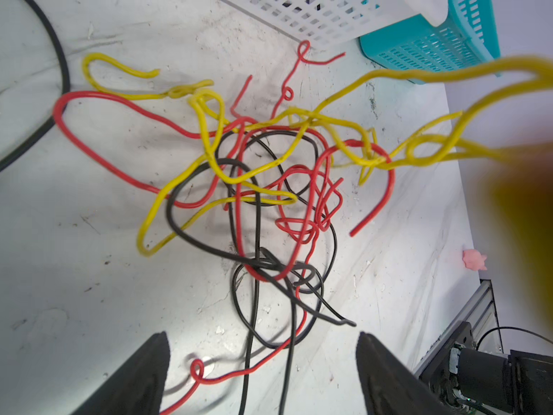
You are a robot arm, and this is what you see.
**Which horizontal direction should the teal basket seen at [411, 45] be moved so that it is in the centre of the image, not off to one side?
[1] right
[2] left**
2

**Seen in the photo, is the white basket seen at [327, 23] positioned left or right of the teal basket seen at [411, 45]?
[1] right
[2] left**
2

